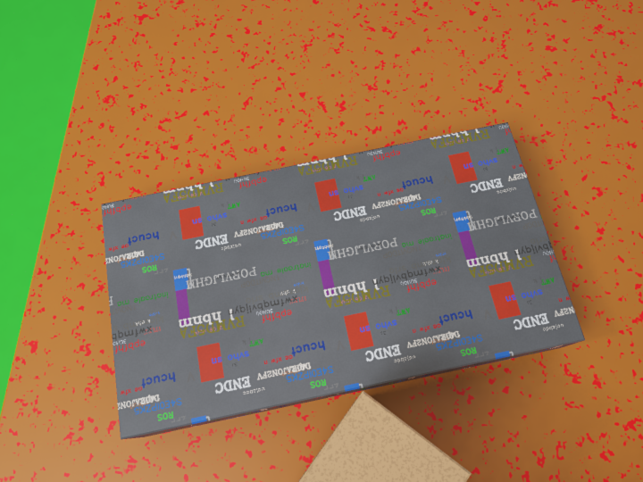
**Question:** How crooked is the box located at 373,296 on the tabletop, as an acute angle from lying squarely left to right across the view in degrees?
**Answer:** 12

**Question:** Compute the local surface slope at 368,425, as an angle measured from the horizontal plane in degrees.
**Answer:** 0

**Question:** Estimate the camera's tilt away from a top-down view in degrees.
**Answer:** 18

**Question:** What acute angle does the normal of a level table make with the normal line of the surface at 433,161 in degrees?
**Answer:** 0

